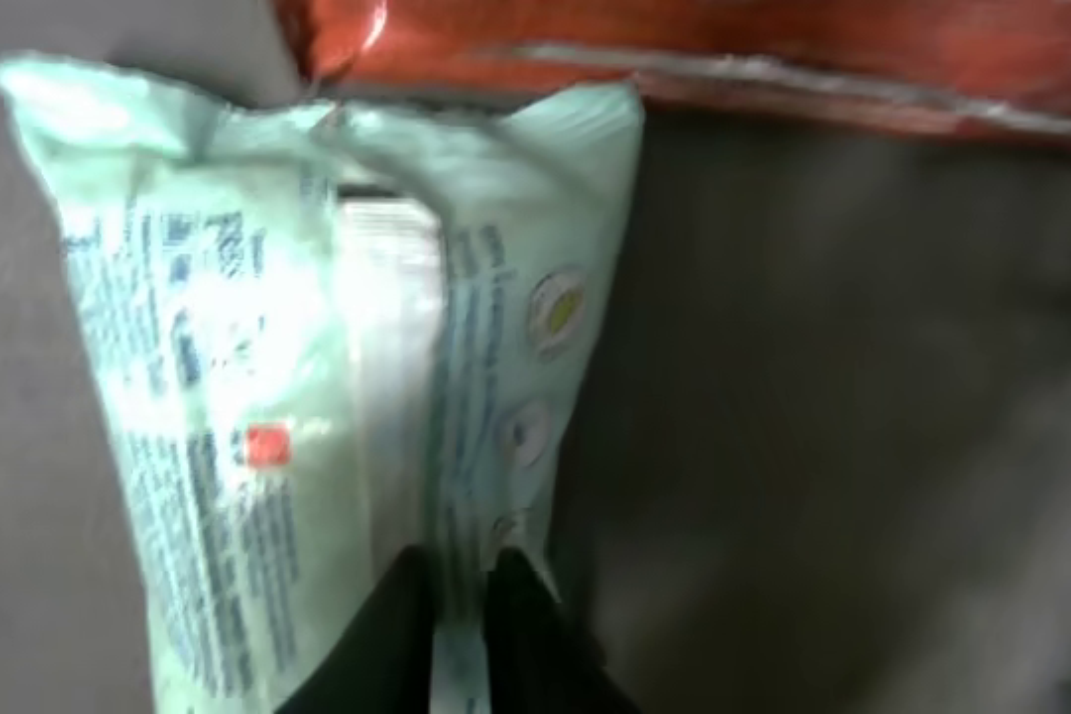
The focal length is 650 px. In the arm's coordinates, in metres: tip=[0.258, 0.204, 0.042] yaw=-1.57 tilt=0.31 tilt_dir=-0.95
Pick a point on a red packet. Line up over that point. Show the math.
Red packet: pixel (707, 50)
Spot straight below the gripper: (447, 586)
Gap right in the image: about 0.041 m
Gap up in the image: about 0.076 m
Image right, in the arm's axes = (cos(yaw), sin(yaw)) = (cos(-1.57), sin(-1.57)) = (0.001, -1.000)
Image up, in the arm's axes = (-sin(yaw), cos(yaw)) = (1.000, 0.001)
Move = gap right * image right + gap up * image up = 0.041 * (0.001, -1.000) + 0.076 * (1.000, 0.001) = (0.076, -0.041) m
Goal = tip + move = (0.258, 0.204) + (0.076, -0.041) = (0.334, 0.163) m
Distance to move = sqrt(0.076^2 + (-0.041)^2) = 0.086 m
Already lined up (within 0.02 m)? 0.086 >= 0.02, so no
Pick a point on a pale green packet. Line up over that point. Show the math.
Pale green packet: pixel (272, 338)
Spot straight below the gripper: (447, 586)
Gap right in the image: about -0.022 m
Gap up in the image: about 0.040 m
Image right, in the arm's axes = (cos(yaw), sin(yaw)) = (cos(-1.57), sin(-1.57)) = (0.001, -1.000)
Image up, in the arm's axes = (-sin(yaw), cos(yaw)) = (1.000, 0.001)
Move = gap right * image right + gap up * image up = -0.022 * (0.001, -1.000) + 0.040 * (1.000, 0.001) = (0.040, 0.022) m
Goal = tip + move = (0.258, 0.204) + (0.040, 0.022) = (0.298, 0.226) m
Distance to move = sqrt(0.040^2 + 0.022^2) = 0.046 m
Already lined up (within 0.02 m)? 0.046 >= 0.02, so no
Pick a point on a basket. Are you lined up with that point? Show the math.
Basket: pixel (845, 399)
Spot straight below the gripper: (447, 586)
Gap right in the image: about 0.095 m
Gap up in the image: about 0.013 m
Image right, in the arm's axes = (cos(yaw), sin(yaw)) = (cos(-1.57), sin(-1.57)) = (0.001, -1.000)
Image up, in the arm's axes = (-sin(yaw), cos(yaw)) = (1.000, 0.001)
Move = gap right * image right + gap up * image up = 0.095 * (0.001, -1.000) + 0.013 * (1.000, 0.001) = (0.013, -0.095) m
Goal = tip + move = (0.258, 0.204) + (0.013, -0.095) = (0.271, 0.109) m
Distance to move = sqrt(0.013^2 + (-0.095)^2) = 0.096 m
Lined up (within 0.02 m)? 0.096 >= 0.02, so no
